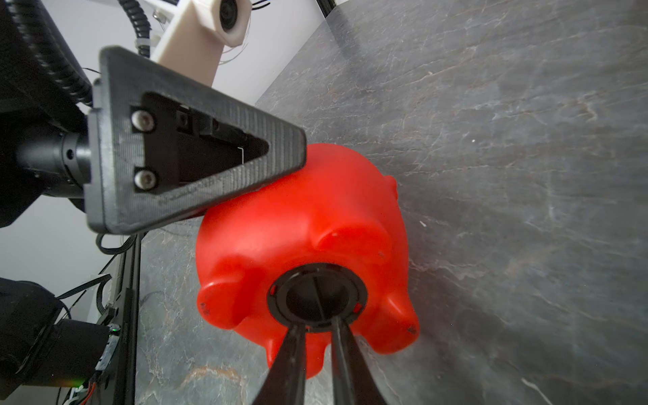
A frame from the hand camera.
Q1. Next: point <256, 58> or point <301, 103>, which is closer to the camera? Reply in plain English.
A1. Comparing point <256, 58> and point <301, 103>, the smaller distance from the camera belongs to point <301, 103>.

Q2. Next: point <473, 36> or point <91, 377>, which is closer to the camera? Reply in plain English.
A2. Comparing point <473, 36> and point <91, 377>, the smaller distance from the camera belongs to point <473, 36>.

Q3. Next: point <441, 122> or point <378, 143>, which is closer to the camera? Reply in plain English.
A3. Comparing point <441, 122> and point <378, 143>, the smaller distance from the camera belongs to point <441, 122>.

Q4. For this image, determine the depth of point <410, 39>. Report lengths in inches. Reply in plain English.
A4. From where the picture was taken, point <410, 39> is about 11.5 inches away.

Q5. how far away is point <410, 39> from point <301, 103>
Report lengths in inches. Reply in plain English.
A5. The estimated distance from point <410, 39> to point <301, 103> is 7.1 inches.

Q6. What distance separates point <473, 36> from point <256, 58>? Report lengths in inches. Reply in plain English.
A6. The direct distance between point <473, 36> and point <256, 58> works out to 19.5 inches.

